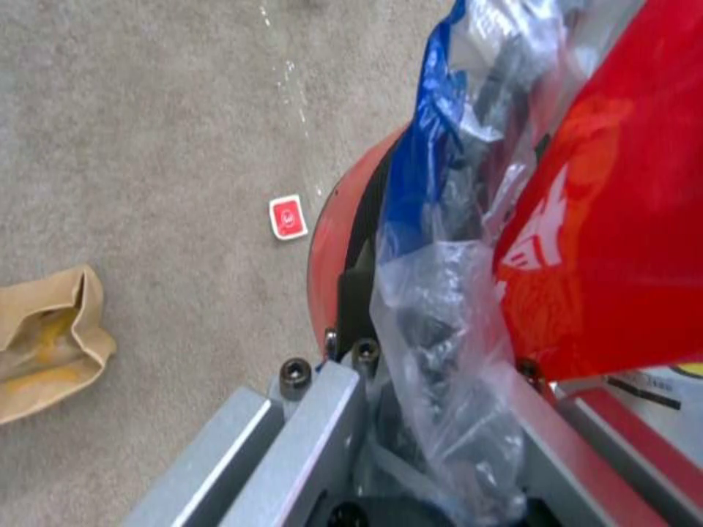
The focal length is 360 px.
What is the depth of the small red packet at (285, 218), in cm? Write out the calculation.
Physical size ≈ 4.8 cm
Edge pixels: (270, 222), (302, 214)
Size in pixels = √((302 − 270)² + (222 − 214)²) = 33 px
Distance = focal length × physical size / size in pixels = 360 × 4.8 / 33 = 52.4 cm
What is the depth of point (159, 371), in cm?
42.9
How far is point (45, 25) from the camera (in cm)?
45.4
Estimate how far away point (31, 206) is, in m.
0.41
